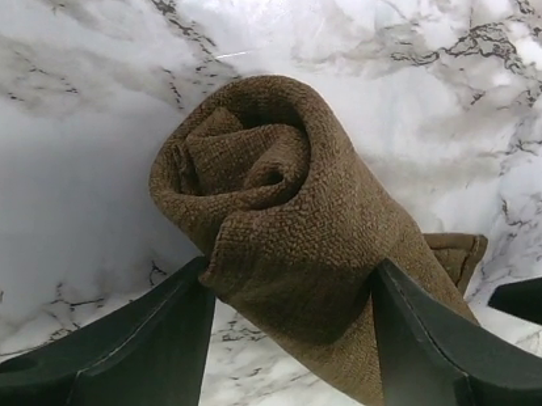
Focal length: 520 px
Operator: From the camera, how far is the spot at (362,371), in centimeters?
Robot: 15.8 centimeters.
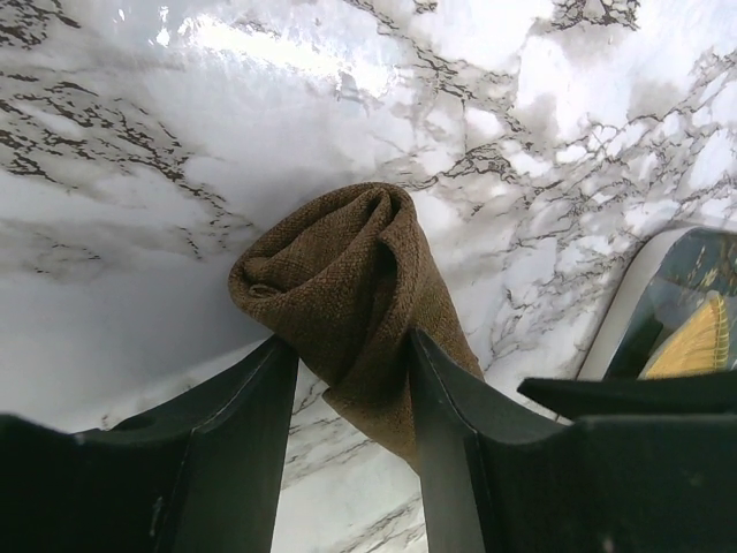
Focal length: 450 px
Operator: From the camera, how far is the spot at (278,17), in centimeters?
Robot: 11.4 centimeters.
